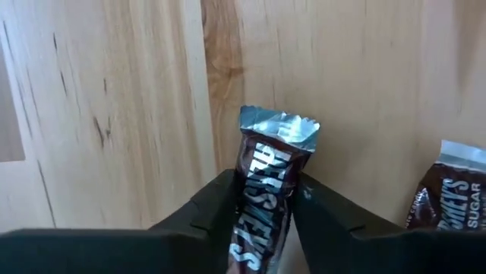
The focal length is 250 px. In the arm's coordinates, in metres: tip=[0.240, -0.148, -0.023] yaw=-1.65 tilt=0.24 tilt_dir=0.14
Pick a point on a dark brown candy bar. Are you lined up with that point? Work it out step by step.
Dark brown candy bar: pixel (266, 163)
Going straight down, the gripper lands at: (267, 182)
Error right in the image ≈ -0.001 m
Error up in the image ≈ 0.014 m
Image right, in the arm's axes = (cos(yaw), sin(yaw)) = (cos(-1.65), sin(-1.65)) = (-0.079, -0.997)
Image up, in the arm's axes = (-sin(yaw), cos(yaw)) = (0.997, -0.079)
Move = error right · image right + error up · image up = -0.001 · (-0.079, -0.997) + 0.014 · (0.997, -0.079) = (0.014, 0.000) m
Target = tip + move = (0.240, -0.148) + (0.014, 0.000) = (0.254, -0.148) m
Length of the move = √(0.014² + 0.000²) = 0.014 m
Lined up (within 0.02 m)? 0.014 < 0.02, so yes
